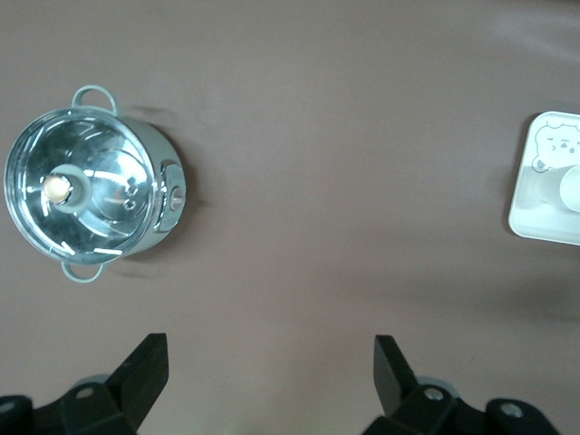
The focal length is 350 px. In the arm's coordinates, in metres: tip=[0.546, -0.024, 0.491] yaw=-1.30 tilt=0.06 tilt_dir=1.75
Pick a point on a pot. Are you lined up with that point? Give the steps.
Pot: at (71, 194)
Where the gripper would land: (302, 232)
Gap right in the image ≈ -0.316 m
Gap up in the image ≈ 0.078 m
Image right, in the arm's axes = (cos(yaw), sin(yaw)) = (cos(-1.30), sin(-1.30)) = (0.267, -0.964)
Image up, in the arm's axes = (-sin(yaw), cos(yaw)) = (0.964, 0.267)
Move = gap right * image right + gap up * image up = -0.316 * (0.267, -0.964) + 0.078 * (0.964, 0.267) = (-0.009, 0.325) m
New position = tip + move = (0.546, -0.024) + (-0.009, 0.325) = (0.537, 0.301) m
Length of the move = sqrt((-0.009)^2 + 0.325^2) = 0.325 m
Lined up (within 0.02 m)? 0.325 >= 0.02, so no
